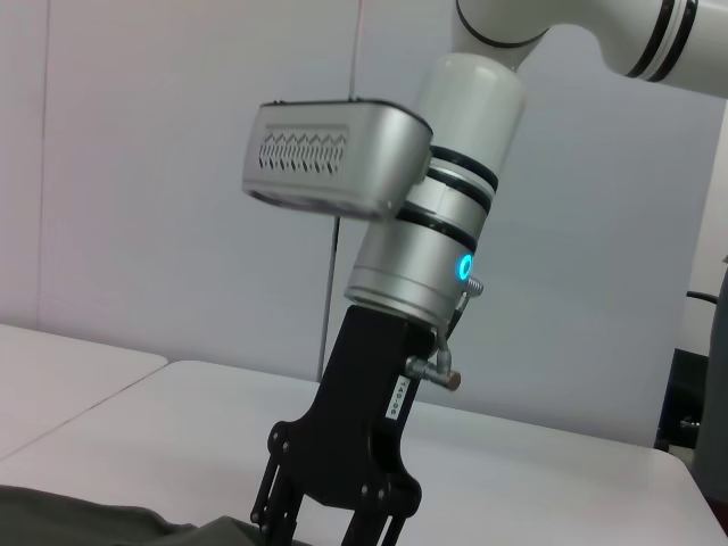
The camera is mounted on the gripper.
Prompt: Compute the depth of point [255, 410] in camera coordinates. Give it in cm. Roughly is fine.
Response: 73

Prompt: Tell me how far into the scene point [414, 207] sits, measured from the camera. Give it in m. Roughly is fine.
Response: 0.35

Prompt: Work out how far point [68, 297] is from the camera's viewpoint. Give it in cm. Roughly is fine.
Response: 89

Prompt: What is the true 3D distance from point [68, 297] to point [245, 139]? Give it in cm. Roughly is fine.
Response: 31

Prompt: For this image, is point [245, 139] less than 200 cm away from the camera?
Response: yes

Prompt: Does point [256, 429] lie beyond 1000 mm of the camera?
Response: no

